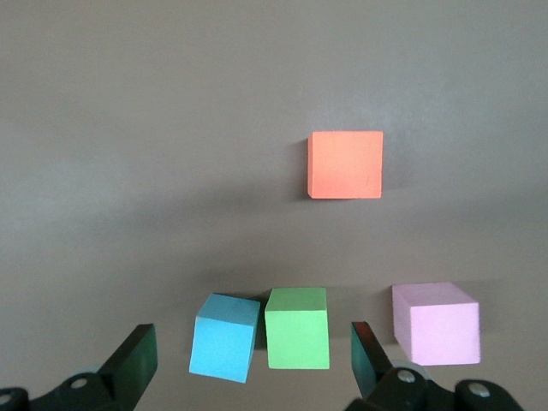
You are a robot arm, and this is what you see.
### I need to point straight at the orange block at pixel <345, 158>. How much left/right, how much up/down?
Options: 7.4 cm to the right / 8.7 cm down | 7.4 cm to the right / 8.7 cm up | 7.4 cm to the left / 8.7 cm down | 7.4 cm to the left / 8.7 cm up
7.4 cm to the right / 8.7 cm up

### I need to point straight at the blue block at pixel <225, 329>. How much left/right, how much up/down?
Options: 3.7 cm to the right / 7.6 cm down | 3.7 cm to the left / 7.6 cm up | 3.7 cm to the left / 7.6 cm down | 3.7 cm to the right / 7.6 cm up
3.7 cm to the left / 7.6 cm down

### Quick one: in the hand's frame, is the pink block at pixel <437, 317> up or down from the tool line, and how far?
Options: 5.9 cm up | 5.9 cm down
5.9 cm down

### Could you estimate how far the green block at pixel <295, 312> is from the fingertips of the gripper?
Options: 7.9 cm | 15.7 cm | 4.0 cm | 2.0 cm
15.7 cm

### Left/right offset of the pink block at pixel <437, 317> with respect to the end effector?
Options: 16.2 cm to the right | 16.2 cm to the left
16.2 cm to the right

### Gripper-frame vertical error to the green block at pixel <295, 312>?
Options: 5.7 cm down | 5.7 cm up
5.7 cm down

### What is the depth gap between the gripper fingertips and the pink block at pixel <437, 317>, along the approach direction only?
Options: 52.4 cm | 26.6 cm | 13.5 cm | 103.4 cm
13.5 cm

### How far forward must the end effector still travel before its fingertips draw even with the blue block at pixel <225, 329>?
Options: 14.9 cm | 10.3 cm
14.9 cm

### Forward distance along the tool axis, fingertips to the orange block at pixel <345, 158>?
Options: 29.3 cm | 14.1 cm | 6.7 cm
14.1 cm

